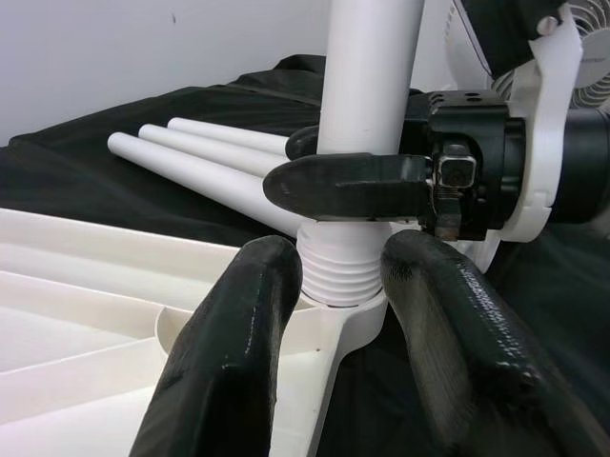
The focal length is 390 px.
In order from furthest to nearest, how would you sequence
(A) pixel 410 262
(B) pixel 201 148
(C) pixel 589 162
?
(B) pixel 201 148 > (C) pixel 589 162 > (A) pixel 410 262

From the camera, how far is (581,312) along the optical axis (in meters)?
0.215

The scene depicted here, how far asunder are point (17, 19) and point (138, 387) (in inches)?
18.82

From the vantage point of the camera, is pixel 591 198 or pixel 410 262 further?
pixel 591 198

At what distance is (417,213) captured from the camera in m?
0.151

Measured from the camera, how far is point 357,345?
191mm

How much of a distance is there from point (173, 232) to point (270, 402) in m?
0.238

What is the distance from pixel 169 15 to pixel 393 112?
54.2cm

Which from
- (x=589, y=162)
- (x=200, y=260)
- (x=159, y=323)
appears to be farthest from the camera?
(x=200, y=260)

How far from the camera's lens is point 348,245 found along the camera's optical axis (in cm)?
17.7

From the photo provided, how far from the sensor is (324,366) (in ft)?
0.591

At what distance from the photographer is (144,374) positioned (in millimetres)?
176

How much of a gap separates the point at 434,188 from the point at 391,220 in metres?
0.021

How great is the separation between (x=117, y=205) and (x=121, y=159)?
9.7cm

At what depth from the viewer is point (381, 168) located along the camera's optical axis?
0.148 meters

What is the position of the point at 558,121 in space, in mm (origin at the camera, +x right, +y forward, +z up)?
(90, 140, 38)

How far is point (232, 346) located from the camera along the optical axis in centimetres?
5.9

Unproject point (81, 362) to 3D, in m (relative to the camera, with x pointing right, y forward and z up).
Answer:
(-0.099, 0.167, -0.059)

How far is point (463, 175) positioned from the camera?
142 mm

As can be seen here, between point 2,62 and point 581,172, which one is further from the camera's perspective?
point 2,62

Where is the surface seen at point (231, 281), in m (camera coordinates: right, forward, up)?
(-0.015, 0.073, -0.010)

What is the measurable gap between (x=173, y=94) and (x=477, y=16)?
0.513 metres

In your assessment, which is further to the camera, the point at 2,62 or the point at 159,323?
the point at 2,62
